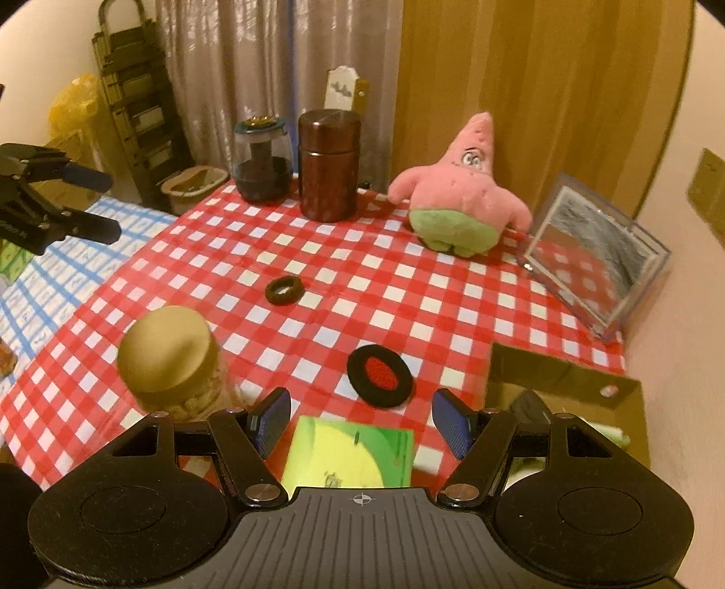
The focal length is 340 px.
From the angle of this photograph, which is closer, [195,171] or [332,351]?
[332,351]

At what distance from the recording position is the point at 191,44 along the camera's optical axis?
1323 mm

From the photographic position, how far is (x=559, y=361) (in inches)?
13.08

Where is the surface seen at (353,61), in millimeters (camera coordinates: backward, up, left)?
(-1187, 1096, 41)

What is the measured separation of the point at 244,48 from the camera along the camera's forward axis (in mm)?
1280

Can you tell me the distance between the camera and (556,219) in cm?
46.6

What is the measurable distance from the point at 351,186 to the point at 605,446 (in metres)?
0.590

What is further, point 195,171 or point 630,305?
point 195,171

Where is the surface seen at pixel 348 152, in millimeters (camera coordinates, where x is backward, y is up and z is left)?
(-530, 270, 24)

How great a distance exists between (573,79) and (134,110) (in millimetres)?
2266

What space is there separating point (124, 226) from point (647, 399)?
1619 millimetres

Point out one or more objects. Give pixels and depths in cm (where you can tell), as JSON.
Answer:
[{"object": "black-and-red ring", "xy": [379, 374]}, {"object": "cardboard box", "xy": [567, 381], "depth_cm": 34.5}, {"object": "small dark ring", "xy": [284, 290]}, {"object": "table", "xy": [408, 290], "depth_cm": 49.4}, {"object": "starfish toy", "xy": [458, 206], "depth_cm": 48.2}]

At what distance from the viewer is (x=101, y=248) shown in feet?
3.278

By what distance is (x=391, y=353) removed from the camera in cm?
40.2

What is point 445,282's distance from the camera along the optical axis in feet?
1.667

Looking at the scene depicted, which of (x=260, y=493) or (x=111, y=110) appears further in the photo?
(x=111, y=110)

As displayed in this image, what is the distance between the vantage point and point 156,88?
155.4cm

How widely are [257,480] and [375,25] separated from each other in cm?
160.8
